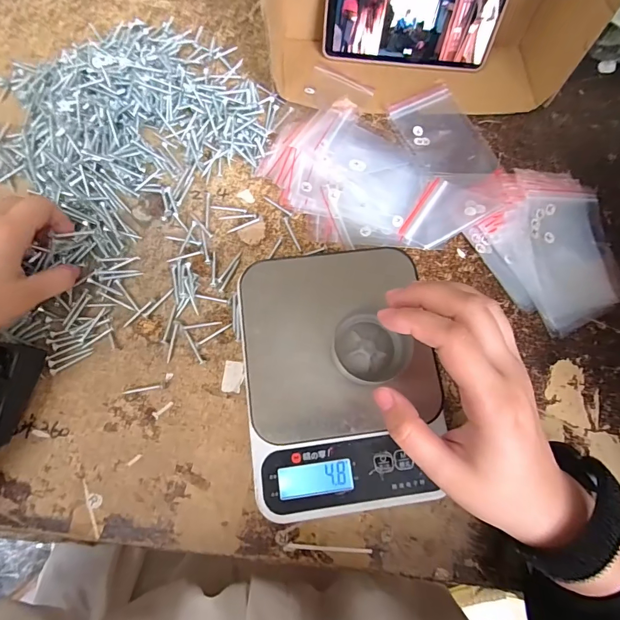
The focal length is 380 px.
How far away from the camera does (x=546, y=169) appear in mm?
379

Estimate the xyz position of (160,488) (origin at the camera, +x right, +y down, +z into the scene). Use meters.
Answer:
(-0.111, 0.133, 0.285)

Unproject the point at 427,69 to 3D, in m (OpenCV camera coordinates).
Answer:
(0.120, -0.247, 0.393)

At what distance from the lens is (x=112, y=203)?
34.0cm

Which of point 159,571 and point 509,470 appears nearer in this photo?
point 509,470

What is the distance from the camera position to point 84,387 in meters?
0.303

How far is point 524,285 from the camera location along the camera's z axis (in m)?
0.340

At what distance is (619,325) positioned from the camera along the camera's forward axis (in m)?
0.337

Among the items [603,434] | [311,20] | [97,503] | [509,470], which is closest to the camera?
[509,470]

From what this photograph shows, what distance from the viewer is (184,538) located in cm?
27.8

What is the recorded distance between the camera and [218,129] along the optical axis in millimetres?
360

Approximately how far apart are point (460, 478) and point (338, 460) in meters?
0.104

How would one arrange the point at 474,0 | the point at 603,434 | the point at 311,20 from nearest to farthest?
the point at 603,434
the point at 474,0
the point at 311,20

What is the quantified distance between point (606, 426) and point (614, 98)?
0.341m

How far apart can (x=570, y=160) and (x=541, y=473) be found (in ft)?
1.080

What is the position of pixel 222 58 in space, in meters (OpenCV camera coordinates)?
(-0.090, -0.257, 0.391)

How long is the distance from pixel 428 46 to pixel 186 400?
408 millimetres

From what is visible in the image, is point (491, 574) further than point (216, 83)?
No

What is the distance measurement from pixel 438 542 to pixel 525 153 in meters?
0.363

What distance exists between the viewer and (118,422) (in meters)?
0.297

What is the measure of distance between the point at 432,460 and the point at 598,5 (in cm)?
38.7

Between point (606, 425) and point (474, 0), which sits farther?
point (474, 0)

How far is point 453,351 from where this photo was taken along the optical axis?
0.186m
